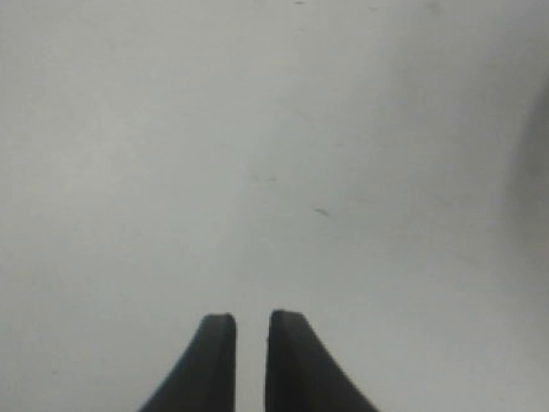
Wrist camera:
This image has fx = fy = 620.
Of the spot at (386, 389) and the spot at (290, 371), the one in front from the camera's view is the spot at (290, 371).
The camera sees the spot at (503, 236) at a depth of 232 mm.
Straight-line distance, the spot at (334, 75) to the spot at (290, 371): 146 mm.
The estimated depth of the spot at (536, 191) from the camera is 228 mm.
From the lens, the spot at (68, 313) is about 249 mm away.
From where the picture was taken, the spot at (272, 51) is about 219 mm away.
The straight-line distance between the spot at (536, 191) and the spot at (386, 389) is 95 mm.
The vector from the spot at (503, 236) to the spot at (68, 313) has a length of 172 mm.
